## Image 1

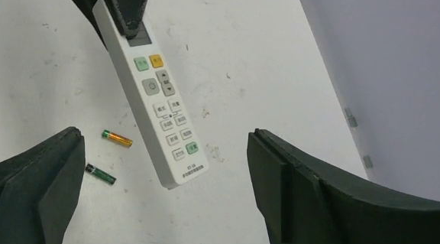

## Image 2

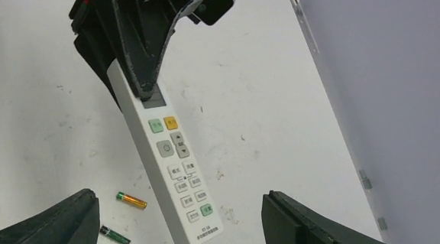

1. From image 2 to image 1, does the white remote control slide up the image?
yes
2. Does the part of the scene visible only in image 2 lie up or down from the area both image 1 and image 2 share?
up
